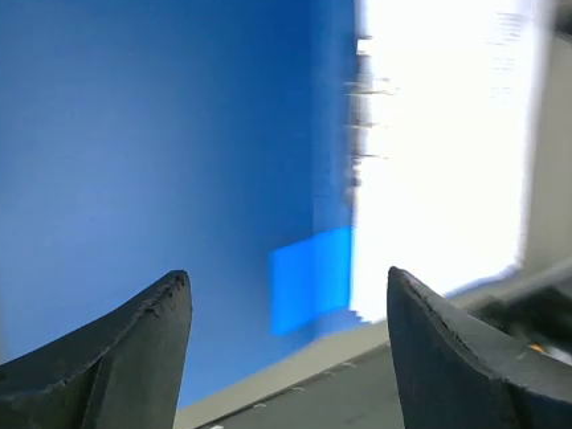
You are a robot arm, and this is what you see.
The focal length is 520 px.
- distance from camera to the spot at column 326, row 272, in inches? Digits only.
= 16.6
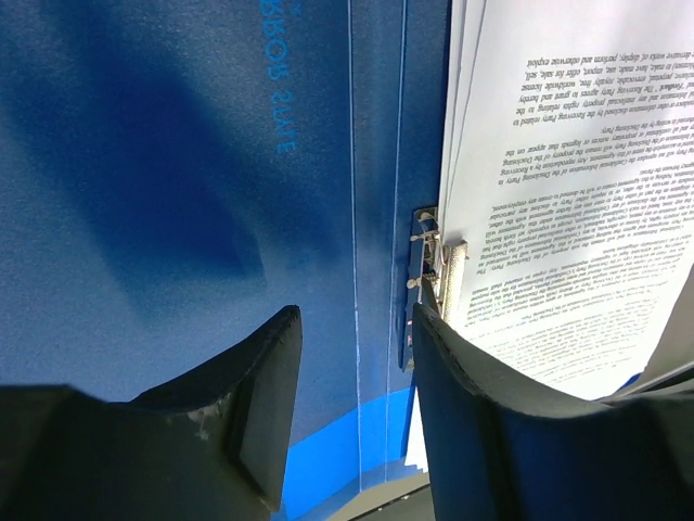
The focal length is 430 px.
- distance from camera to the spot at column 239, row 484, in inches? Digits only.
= 3.0
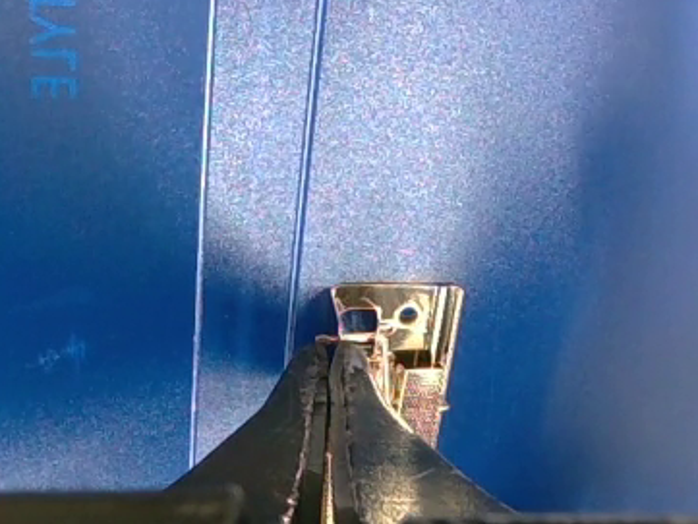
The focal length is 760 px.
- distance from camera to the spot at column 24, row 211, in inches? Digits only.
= 4.6
